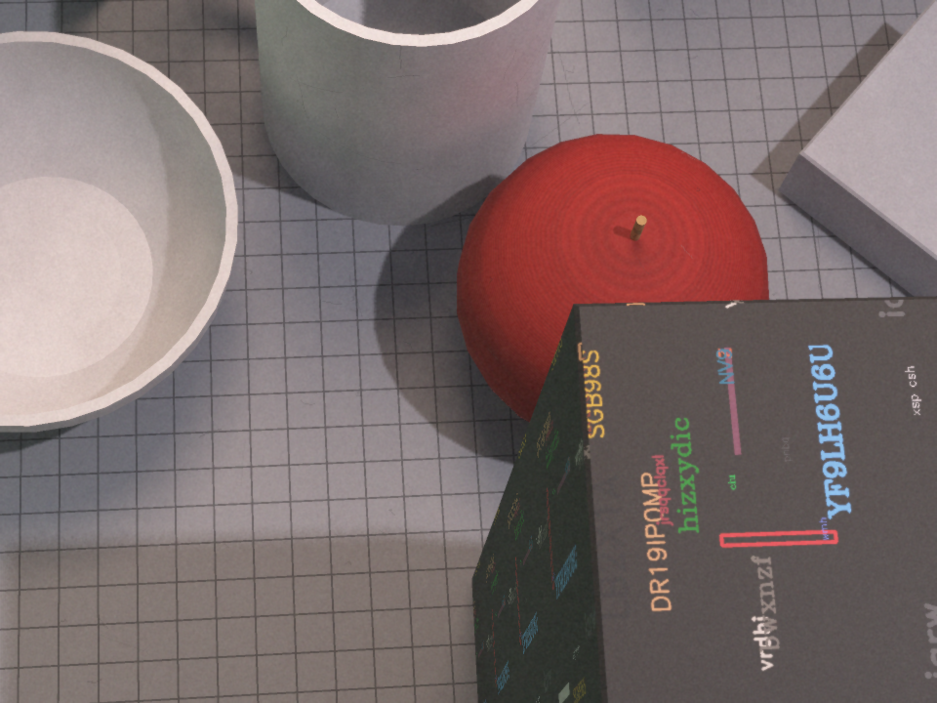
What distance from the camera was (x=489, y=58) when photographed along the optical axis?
0.45 m

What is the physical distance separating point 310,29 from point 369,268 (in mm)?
105

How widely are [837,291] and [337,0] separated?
6.78 inches

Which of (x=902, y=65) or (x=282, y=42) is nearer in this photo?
(x=282, y=42)

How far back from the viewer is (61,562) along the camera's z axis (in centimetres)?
49.8

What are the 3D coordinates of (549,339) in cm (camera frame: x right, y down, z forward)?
(2.0, -0.3, 45.9)

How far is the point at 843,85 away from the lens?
1.844 feet

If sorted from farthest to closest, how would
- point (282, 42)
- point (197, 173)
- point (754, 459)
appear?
point (197, 173)
point (282, 42)
point (754, 459)

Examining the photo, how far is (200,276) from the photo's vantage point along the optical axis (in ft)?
1.66

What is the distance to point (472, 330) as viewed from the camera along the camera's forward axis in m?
0.48

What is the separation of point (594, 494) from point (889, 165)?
0.27 meters

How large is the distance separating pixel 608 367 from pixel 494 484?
8.78 inches

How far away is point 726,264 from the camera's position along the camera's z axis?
0.46 m

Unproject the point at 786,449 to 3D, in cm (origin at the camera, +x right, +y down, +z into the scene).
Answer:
(5.0, 1.6, 29.2)

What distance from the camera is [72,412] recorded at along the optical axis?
1.531ft

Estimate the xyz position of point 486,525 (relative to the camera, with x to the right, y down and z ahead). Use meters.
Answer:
(0.005, 0.048, 0.510)

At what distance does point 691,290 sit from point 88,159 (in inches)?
7.17

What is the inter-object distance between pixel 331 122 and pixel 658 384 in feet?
0.69

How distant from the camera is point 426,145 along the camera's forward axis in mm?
486

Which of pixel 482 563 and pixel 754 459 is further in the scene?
pixel 482 563

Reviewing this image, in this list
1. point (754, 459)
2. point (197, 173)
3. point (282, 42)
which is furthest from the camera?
point (197, 173)

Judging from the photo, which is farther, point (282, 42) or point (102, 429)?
point (102, 429)

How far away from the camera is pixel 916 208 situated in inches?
20.47
